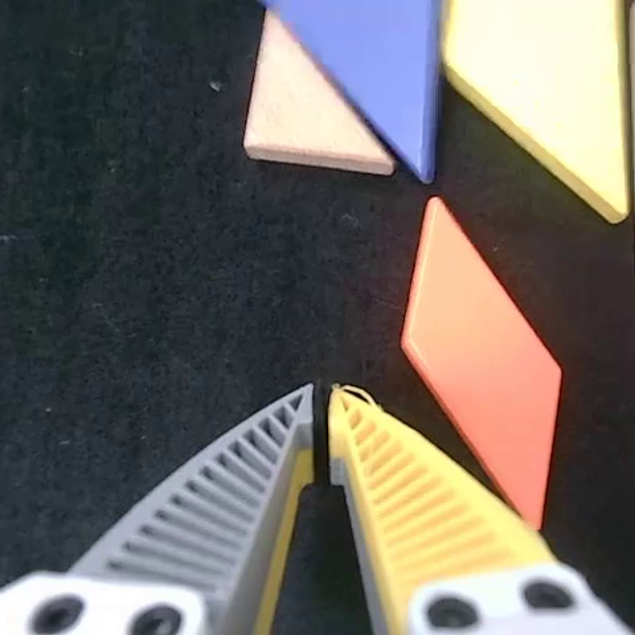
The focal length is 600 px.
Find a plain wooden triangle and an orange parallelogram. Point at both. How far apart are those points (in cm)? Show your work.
Plain wooden triangle: pixel (300, 126), depth ~ 14.0 cm
Orange parallelogram: pixel (484, 359), depth ~ 13.2 cm
Gap across the image ~ 6.7 cm
Depth gap = 14.0 - 13.2 = 0.8 cm
Total distance = sqrt(gap across the image**2 + depth gap**2) = sqrt(6.7**2 + 0.8**2) = 6.7 cm
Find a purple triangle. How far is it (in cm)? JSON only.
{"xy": [379, 68], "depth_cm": 14.0}
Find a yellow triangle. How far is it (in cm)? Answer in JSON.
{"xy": [544, 80], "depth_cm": 14.3}
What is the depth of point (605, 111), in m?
0.141
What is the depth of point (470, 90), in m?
0.144
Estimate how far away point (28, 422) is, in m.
0.141
